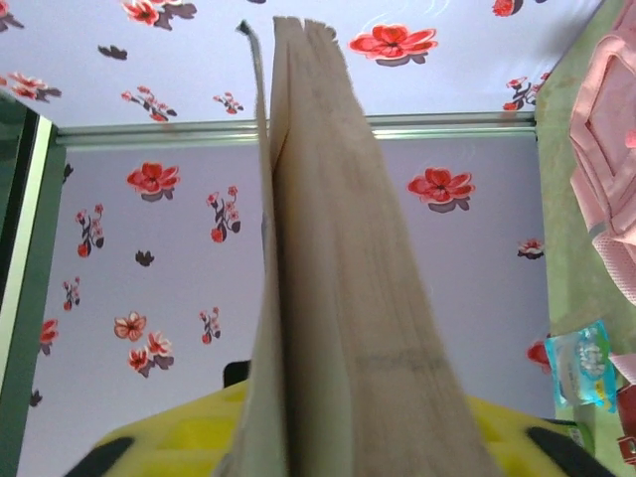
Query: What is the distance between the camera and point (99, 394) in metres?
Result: About 0.718 meters.
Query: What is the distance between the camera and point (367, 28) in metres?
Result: About 0.515 meters.
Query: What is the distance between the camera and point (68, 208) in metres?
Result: About 0.800 meters.
